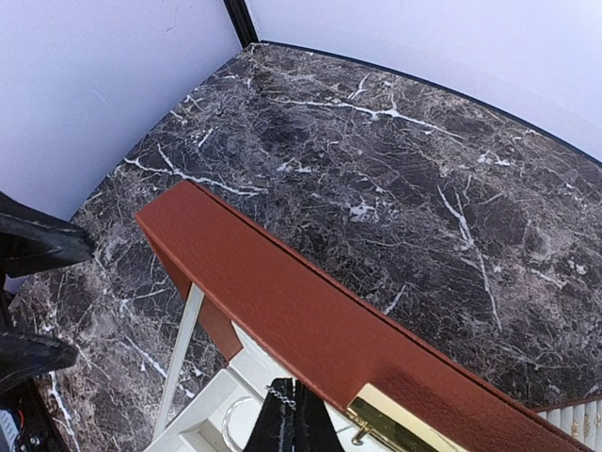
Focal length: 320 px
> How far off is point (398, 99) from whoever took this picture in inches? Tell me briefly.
The depth of point (398, 99) is 16.4 inches.
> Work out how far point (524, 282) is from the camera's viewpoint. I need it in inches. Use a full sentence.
As far as I can tell, point (524, 282) is 10.4 inches from the camera.
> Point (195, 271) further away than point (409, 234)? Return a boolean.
false
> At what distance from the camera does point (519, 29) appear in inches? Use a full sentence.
Relative to the camera, point (519, 29) sits at a depth of 11.0 inches.
